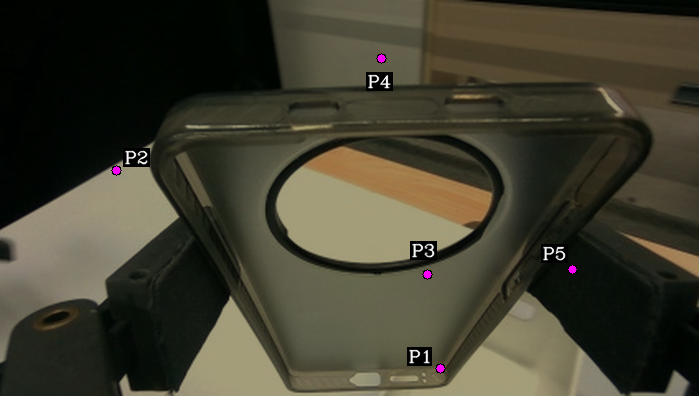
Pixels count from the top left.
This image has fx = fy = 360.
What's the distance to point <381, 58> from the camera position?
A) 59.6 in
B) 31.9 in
A) 59.6 in
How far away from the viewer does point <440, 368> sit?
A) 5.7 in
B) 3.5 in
A) 5.7 in
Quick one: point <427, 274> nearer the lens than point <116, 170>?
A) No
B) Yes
B) Yes
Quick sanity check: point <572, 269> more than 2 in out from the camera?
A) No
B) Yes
B) Yes
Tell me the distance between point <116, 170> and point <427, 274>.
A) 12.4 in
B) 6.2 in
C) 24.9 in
C) 24.9 in
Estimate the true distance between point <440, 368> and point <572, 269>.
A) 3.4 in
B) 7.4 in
A) 3.4 in
